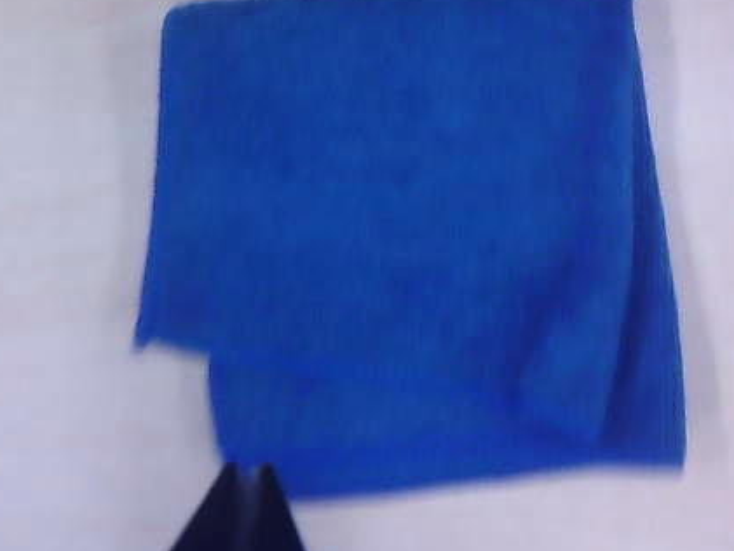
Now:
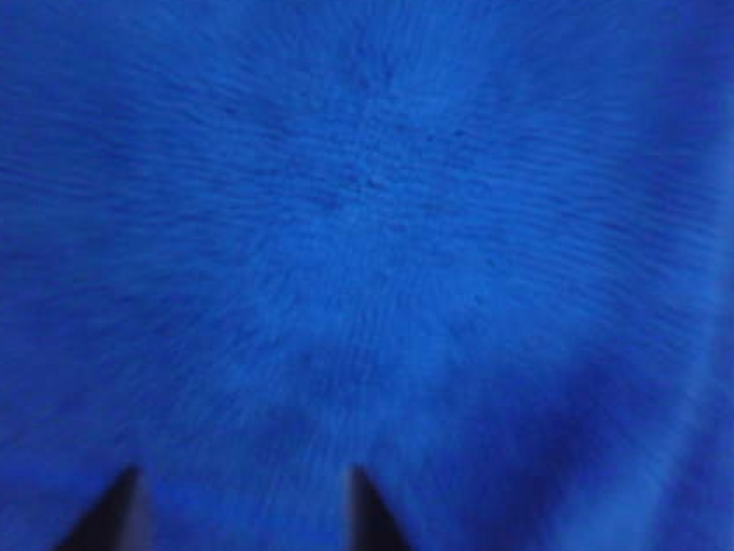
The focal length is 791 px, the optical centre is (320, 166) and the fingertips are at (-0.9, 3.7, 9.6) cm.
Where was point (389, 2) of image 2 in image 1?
[425, 68]
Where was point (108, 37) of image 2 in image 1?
[281, 102]
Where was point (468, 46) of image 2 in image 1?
[469, 85]
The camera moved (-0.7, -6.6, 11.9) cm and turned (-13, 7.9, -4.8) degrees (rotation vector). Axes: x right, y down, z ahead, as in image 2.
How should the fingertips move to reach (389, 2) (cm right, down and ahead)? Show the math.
Match in image 1: (425, 68)
Lens distortion: small
Corrected for the turn = (425, 68) rotated by (13, -7.9, 4.8) degrees = (334, -116)
Parallax in y = -116 − 2 = -118 px
Pixels from centre = -116 − 166 = -282 px
Depth = (focal length × move down − pixels from centre × move ahead) ÷ parallax = (791 × (-6.6) − (-282) × 11.9) ÷ (-118) = (-5220.6 − (-3355.8)) ÷ (-118) = -1864.8 ÷ (-118) = 15.8 cm
Right of the camera = (x − centre x) × depth ÷ focal length = (389 − 320) × 15.8 ÷ 791 = 1.4 cm
Down from the camera = (y − centre y) × depth ÷ focal length = (2 − 166) × 15.8 ÷ 791 = -3.3 cm
Offset = (right, down, depth) − fingertips = (1.4, -3.3, 15.8) − (-0.9, 3.7, 9.6) = (2.3, -7.0, 6.2) cm
Between the fingers? no
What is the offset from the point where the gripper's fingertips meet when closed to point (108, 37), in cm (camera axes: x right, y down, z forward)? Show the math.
Match in image 1: (281, 102)
Lens distortion: small
Corrected for the turn = (281, 102) rotated by (13, -7.9, 4.8) degrees = (179, -96)
Parallax in y = -96 − 37 = -133 px
Pixels from centre = -96 − 166 = -262 px
Depth = (focal length × move down − pixels from centre × move ahead) ÷ parallax = (791 × (-6.6) − (-262) × 11.9) ÷ (-133) = (-5220.6 − (-3117.8)) ÷ (-133) = -2102.8 ÷ (-133) = 15.8 cm
Right of the camera = (x − centre x) × depth ÷ focal length = (108 − 320) × 15.8 ÷ 791 = -4.2 cm
Down from the camera = (y − centre y) × depth ÷ focal length = (37 − 166) × 15.8 ÷ 791 = -2.6 cm
Offset = (right, down, depth) − fingertips = (-4.2, -2.6, 15.8) − (-0.9, 3.7, 9.6) = (-3.3, -6.3, 6.2) cm
Between the fingers? no
